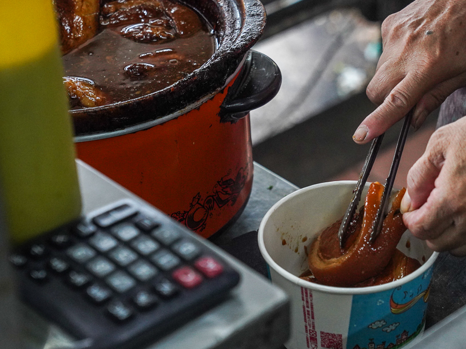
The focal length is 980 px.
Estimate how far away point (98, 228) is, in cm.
55.3
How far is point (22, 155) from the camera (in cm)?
52.7
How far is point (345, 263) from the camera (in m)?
0.833
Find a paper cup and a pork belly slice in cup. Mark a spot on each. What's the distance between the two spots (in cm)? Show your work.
Paper cup: pixel (336, 308), depth ≈ 76.3 cm
Pork belly slice in cup: pixel (357, 244), depth ≈ 83.9 cm
Gap in the image plane ≈ 4.9 cm
Depth gap = 83.9 - 76.3 = 7.6 cm
Total distance = √(gap in the image plane² + depth gap²) = √(4.9² + 7.6²) = 9.0 cm
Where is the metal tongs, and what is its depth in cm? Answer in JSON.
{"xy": [364, 181], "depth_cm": 88.4}
